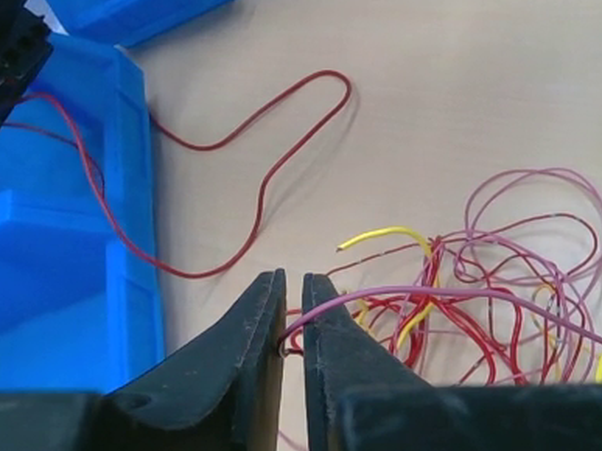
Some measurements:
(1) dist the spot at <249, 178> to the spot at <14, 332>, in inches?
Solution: approximately 9 in
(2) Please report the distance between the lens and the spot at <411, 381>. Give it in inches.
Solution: approximately 3 in
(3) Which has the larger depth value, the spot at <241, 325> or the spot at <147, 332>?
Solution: the spot at <147, 332>
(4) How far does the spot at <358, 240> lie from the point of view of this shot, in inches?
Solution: approximately 14 in
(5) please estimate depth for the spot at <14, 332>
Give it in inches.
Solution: approximately 19 in
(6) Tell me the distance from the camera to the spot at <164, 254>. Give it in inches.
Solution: approximately 17 in
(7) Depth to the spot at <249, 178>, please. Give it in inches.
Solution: approximately 17 in
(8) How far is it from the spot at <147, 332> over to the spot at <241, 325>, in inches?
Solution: approximately 11 in
